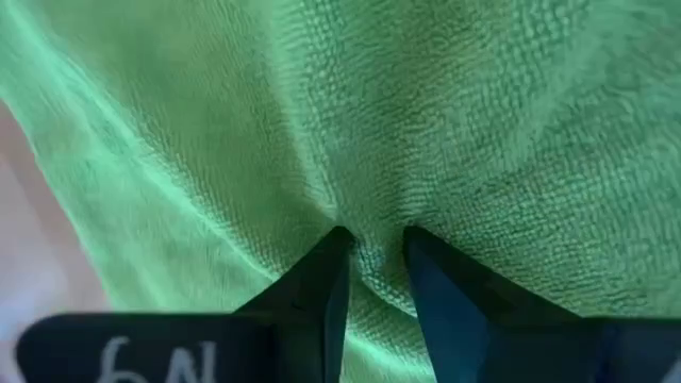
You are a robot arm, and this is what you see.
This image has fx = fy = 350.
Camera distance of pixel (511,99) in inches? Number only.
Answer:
3.2
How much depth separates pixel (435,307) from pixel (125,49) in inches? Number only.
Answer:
1.1
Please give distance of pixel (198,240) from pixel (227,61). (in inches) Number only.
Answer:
2.8
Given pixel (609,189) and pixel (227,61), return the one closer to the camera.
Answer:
pixel (609,189)
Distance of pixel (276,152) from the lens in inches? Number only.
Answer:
4.4
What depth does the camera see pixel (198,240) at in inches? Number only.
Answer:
5.5
